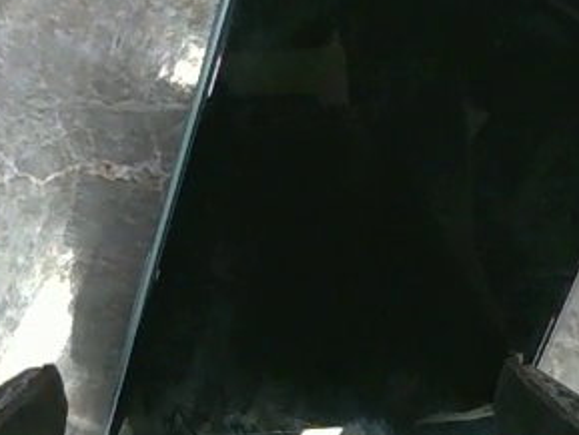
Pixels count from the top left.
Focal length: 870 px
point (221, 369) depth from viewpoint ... 15.4 centimetres
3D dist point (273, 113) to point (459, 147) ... 3.1 centimetres
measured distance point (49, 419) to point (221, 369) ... 3.3 centimetres
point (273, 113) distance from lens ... 14.3 centimetres
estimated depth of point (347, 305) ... 15.2 centimetres
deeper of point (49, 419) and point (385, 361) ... point (385, 361)
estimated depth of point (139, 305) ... 15.1 centimetres
